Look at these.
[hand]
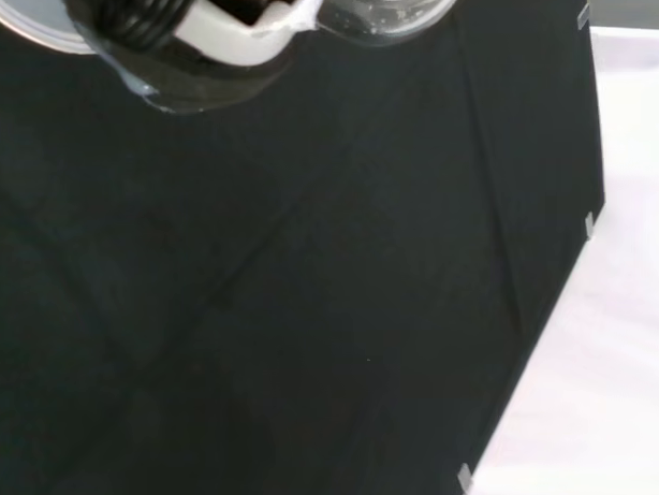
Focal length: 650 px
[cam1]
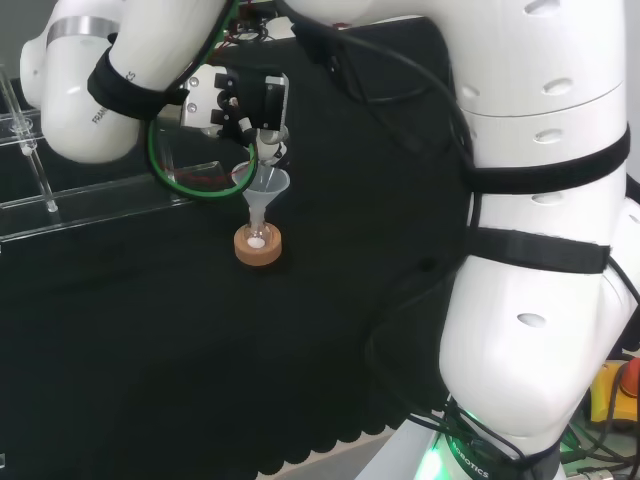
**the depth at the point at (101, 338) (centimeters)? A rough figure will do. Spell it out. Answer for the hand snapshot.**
Thirty-five centimetres.

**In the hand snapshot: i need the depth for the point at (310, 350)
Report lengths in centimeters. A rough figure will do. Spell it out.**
Fifty centimetres.

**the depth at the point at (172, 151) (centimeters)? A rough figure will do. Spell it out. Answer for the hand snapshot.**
Thirty-seven centimetres.

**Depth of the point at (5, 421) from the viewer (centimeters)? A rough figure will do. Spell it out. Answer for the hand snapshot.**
Thirty-one centimetres.

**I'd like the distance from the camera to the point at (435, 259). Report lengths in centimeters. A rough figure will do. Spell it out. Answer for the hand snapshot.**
Sixty-three centimetres.

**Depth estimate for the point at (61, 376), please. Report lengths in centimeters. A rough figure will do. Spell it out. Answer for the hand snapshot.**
Thirty-three centimetres.

